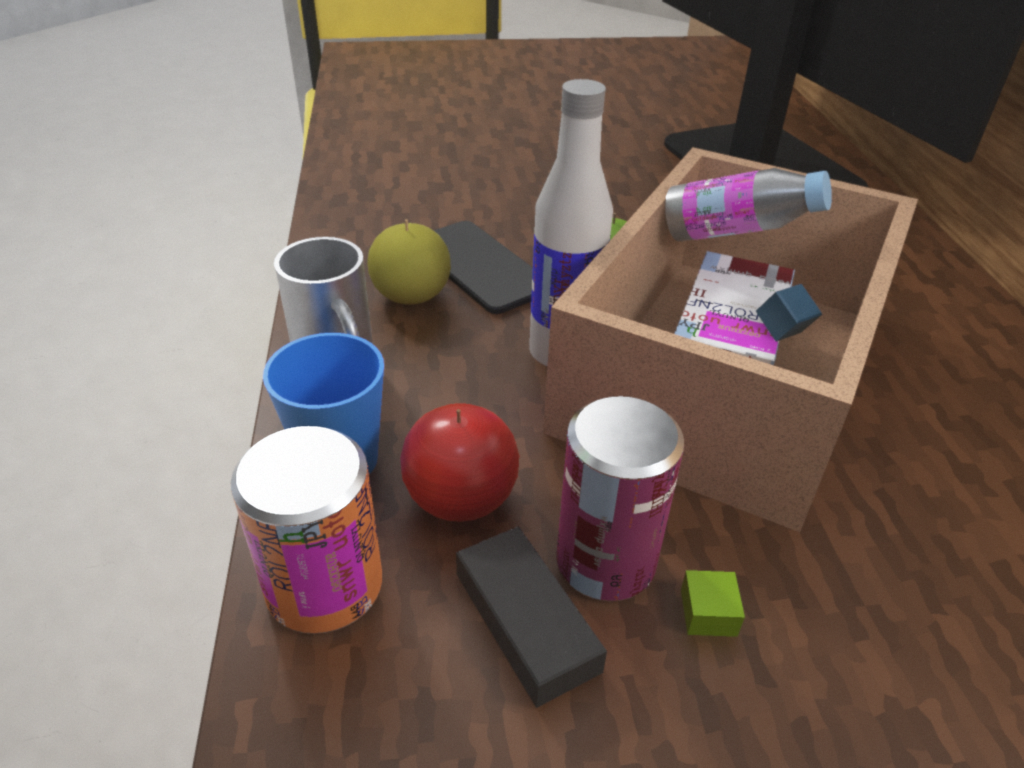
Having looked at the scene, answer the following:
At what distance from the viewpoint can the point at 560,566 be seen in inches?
20.29

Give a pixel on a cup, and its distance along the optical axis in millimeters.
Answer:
(329, 381), 587 millimeters

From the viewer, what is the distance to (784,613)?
504 mm

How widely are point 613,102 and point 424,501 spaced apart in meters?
0.81

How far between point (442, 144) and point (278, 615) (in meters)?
0.71

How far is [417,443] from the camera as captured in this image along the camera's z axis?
1.706ft

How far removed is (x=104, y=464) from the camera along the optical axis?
150.0 cm

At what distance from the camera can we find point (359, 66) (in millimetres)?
1233

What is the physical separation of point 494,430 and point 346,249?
0.677ft

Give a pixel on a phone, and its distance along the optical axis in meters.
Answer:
(486, 268), 0.787 meters

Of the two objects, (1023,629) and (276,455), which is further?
(1023,629)

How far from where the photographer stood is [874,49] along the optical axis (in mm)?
786

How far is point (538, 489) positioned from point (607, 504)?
138 millimetres

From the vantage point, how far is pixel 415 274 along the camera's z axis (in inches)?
27.79

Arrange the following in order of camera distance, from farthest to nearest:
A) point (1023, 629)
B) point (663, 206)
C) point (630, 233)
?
point (663, 206) → point (630, 233) → point (1023, 629)

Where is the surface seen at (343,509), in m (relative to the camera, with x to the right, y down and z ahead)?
(-0.090, 0.067, 0.426)

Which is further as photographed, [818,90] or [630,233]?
[818,90]

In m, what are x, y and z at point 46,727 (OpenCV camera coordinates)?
(-0.654, 0.483, 1.118)

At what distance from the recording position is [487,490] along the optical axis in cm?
51.5
